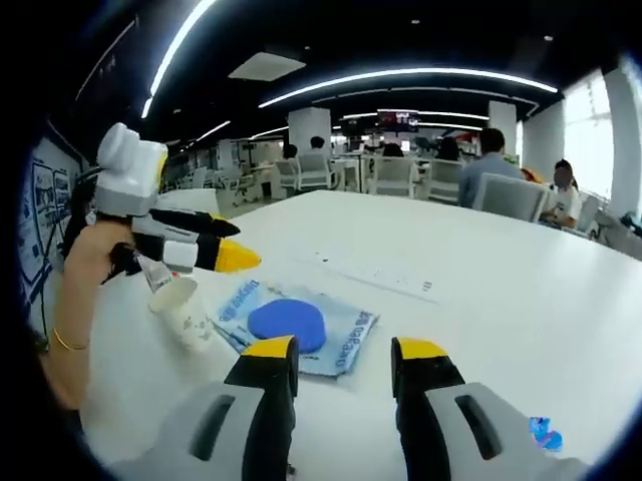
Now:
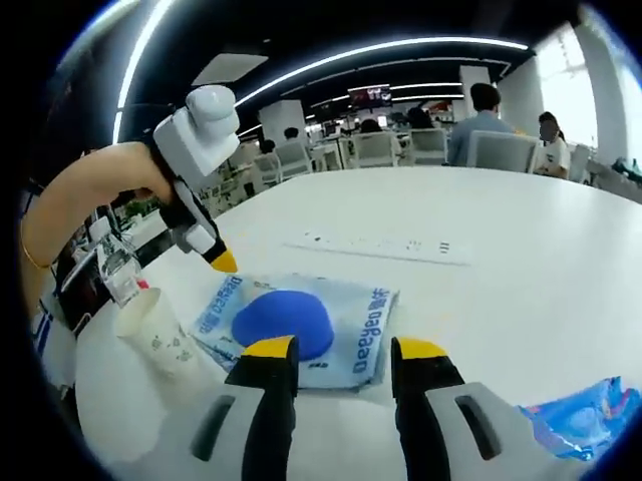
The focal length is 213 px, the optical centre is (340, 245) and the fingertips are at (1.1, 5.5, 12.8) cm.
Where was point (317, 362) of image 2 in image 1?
[311, 355]
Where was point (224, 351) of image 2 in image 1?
[239, 337]
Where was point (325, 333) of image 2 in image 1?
[320, 336]
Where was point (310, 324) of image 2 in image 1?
[309, 327]
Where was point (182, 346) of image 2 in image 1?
[205, 328]
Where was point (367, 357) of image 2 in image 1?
[346, 357]
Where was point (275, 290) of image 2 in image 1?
[285, 297]
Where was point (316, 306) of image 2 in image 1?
[316, 315]
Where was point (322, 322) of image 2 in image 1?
[319, 327]
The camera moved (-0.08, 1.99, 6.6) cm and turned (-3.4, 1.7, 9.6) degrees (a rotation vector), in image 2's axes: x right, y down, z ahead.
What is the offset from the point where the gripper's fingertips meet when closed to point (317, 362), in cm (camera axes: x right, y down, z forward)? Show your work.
In image 1: (311, 355)
Lens distortion: too large to triangulate
Estimated depth ≈ 14.9 cm
Right of the camera ≈ -1.8 cm
Down from the camera ≈ 9.2 cm
Offset = (right, down, depth) - fingertips = (-1.8, 9.2, 14.9) - (1.1, 5.5, 12.8) = (-2.9, 3.7, 2.1) cm
Between the fingers? no
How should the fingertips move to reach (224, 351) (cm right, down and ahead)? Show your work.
In image 1: (239, 337)
Lens distortion: too large to triangulate
Estimated depth ≈ 16.7 cm
Right of the camera ≈ -11.4 cm
Down from the camera ≈ 10.4 cm
Offset = (right, down, depth) - fingertips = (-11.4, 10.4, 16.7) - (1.1, 5.5, 12.8) = (-12.5, 4.9, 3.9) cm
Between the fingers? no
